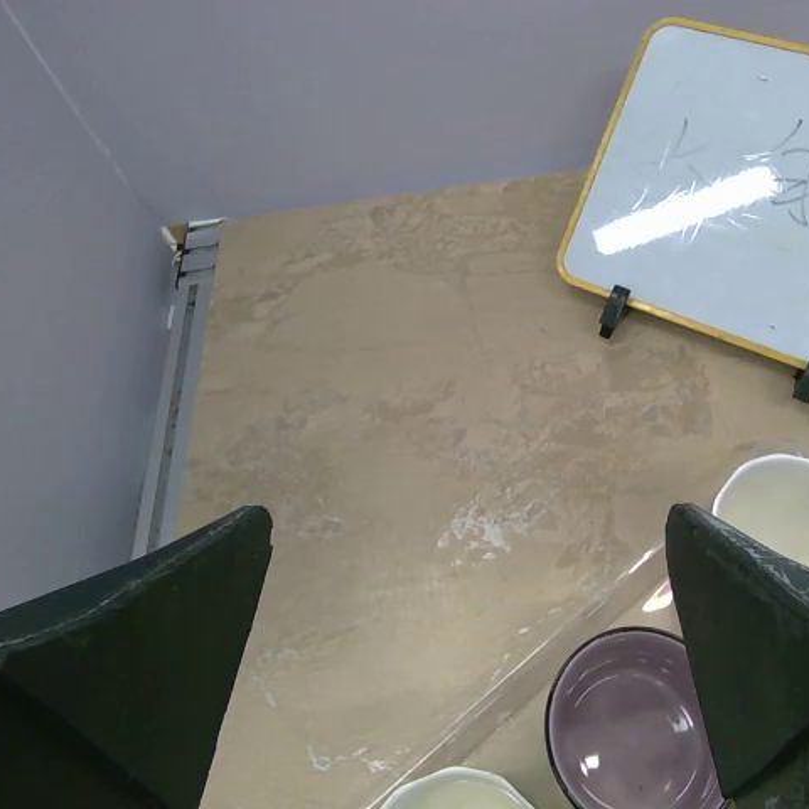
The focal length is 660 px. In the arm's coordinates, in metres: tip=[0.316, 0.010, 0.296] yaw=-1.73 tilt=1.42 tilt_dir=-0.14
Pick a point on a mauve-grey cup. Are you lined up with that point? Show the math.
Mauve-grey cup: pixel (626, 740)
Where the gripper would land if lowered straight down: (530, 719)
Gap right in the picture ≈ 0.052 m
Gap up in the picture ≈ -0.015 m
Picture right, in the arm's axes = (cos(yaw), sin(yaw)) = (cos(-1.73), sin(-1.73)) = (-0.159, -0.987)
Picture up, in the arm's axes = (-sin(yaw), cos(yaw)) = (0.987, -0.159)
Move = gap right · picture right + gap up · picture up = 0.052 · (-0.159, -0.987) + (-0.015) · (0.987, -0.159) = (-0.023, -0.049) m
Goal = tip + move = (0.316, 0.010) + (-0.023, -0.049) = (0.293, -0.039) m
Distance to move = √((-0.023)² + (-0.049)²) = 0.054 m
Lined up (within 0.02 m)? 0.054 ≥ 0.02, so no
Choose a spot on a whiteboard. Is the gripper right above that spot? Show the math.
Whiteboard: pixel (799, 203)
Where the gripper would land if lowered straight down: (530, 719)
Gap right in the picture ≈ 0.203 m
Gap up in the picture ≈ 0.314 m
Picture right, in the arm's axes = (cos(yaw), sin(yaw)) = (cos(-1.73), sin(-1.73)) = (-0.159, -0.987)
Picture up, in the arm's axes = (-sin(yaw), cos(yaw)) = (0.987, -0.159)
Move = gap right · picture right + gap up · picture up = 0.203 · (-0.159, -0.987) + 0.314 · (0.987, -0.159) = (0.278, -0.250) m
Goal = tip + move = (0.316, 0.010) + (0.278, -0.250) = (0.594, -0.240) m
Distance to move = √(0.278² + (-0.250)²) = 0.374 m
Lined up (within 0.02 m)? 0.374 ≥ 0.02, so no
